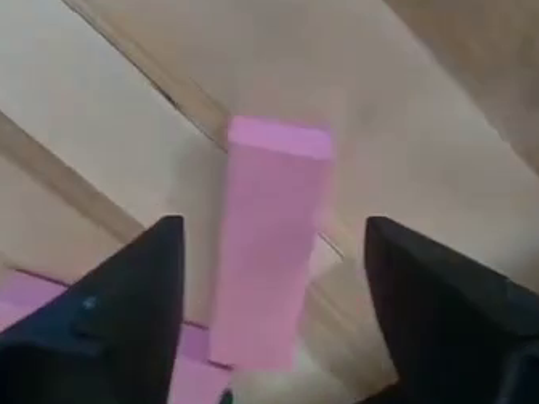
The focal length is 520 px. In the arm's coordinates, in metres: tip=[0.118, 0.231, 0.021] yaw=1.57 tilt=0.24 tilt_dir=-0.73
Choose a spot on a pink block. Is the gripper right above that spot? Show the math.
Pink block: at (265, 244)
Where the gripper would land: (294, 185)
Error right in the image ≈ -0.006 m
Error up in the image ≈ -0.019 m
Image right, in the arm's axes = (cos(yaw), sin(yaw)) = (cos(1.57), sin(1.57)) = (0.001, 1.000)
Image up, in the arm's axes = (-sin(yaw), cos(yaw)) = (-1.000, 0.001)
Move = error right * image right + error up * image up = -0.006 * (0.001, 1.000) + (-0.019) * (-1.000, 0.001) = (0.019, -0.006) m
Target = tip + move = (0.118, 0.231) + (0.019, -0.006) = (0.137, 0.225) m
Distance to move = sqrt(0.019^2 + (-0.006)^2) = 0.01992 m
Lined up (within 0.02 m)? 0.01992 < 0.02, so yes
